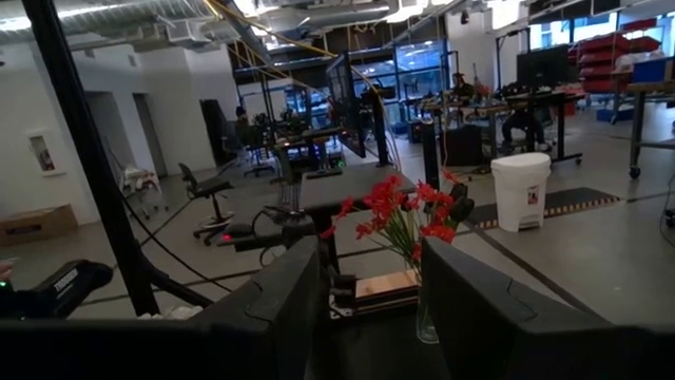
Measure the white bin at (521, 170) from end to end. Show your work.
Physical size ≈ 64.1 cm
Opposite edges: (519, 155), (528, 227)
Size in pixels = √((528 - 519)² + (227 - 155)²) = 73 px
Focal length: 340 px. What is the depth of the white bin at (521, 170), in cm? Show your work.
Depth = focal length · physical size / size in pixels = 340 · 64.1 / 73 = 298.5 cm
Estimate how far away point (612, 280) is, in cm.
216.2
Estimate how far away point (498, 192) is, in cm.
303.4
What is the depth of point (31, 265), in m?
3.730
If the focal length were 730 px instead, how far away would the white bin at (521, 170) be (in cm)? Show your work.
Depth = focal length · physical size / size in pixels = 730 · 64.1 / 73 = 641.0 cm
